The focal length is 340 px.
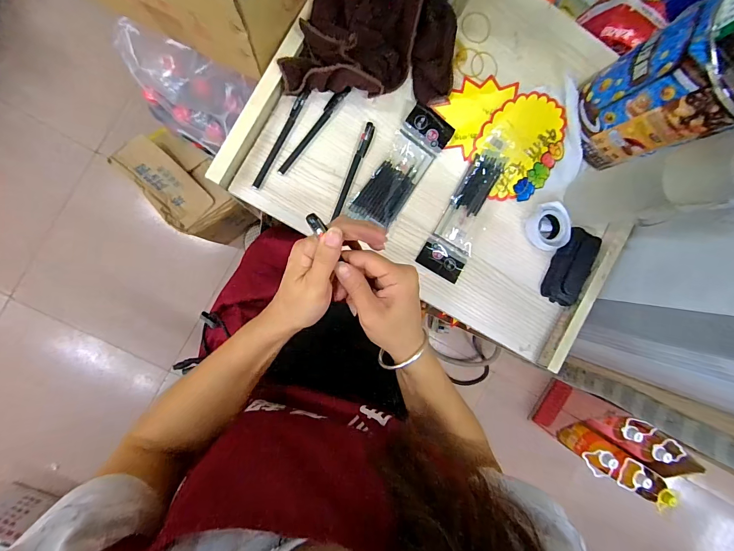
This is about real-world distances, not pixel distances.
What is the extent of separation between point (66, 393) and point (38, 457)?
0.20 meters

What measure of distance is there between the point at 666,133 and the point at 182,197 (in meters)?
0.83

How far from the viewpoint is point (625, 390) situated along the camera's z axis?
652mm

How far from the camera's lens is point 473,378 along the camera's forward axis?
3.870 ft

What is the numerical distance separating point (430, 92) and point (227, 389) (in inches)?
16.75

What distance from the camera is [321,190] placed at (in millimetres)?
443

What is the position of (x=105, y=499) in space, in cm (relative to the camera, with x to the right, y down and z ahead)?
(-17.9, 15.3, 23.3)

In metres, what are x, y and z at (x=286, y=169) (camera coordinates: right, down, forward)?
(-0.103, -0.135, 0.434)

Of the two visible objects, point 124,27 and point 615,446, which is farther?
point 615,446

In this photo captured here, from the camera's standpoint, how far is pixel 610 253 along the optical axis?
0.48 meters

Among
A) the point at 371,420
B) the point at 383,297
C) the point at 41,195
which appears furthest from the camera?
the point at 41,195

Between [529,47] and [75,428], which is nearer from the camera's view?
[529,47]

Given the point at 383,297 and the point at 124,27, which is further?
the point at 124,27

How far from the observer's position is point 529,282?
0.49m

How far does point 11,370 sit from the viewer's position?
1.00 m

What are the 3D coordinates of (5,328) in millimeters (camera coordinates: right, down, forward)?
(-1038, 153, 977)

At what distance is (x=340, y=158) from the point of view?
44.3cm

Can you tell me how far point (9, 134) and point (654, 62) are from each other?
1.49 meters

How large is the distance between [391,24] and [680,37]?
11.53 inches

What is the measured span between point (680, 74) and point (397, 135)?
0.29 m

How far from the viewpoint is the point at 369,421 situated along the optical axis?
35.2 cm

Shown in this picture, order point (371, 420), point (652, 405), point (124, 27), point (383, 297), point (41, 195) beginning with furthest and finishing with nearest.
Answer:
1. point (41, 195)
2. point (652, 405)
3. point (124, 27)
4. point (371, 420)
5. point (383, 297)

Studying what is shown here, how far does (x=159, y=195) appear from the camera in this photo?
0.74 m
